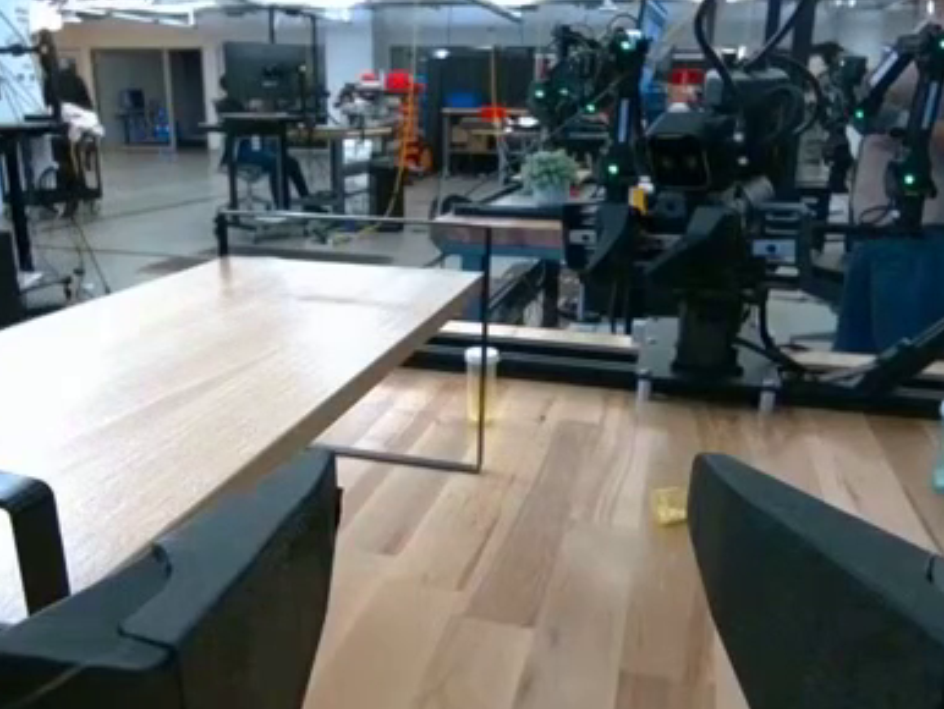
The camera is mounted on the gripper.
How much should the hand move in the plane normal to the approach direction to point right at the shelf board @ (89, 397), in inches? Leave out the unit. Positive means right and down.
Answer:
[-5.7, 2.3]
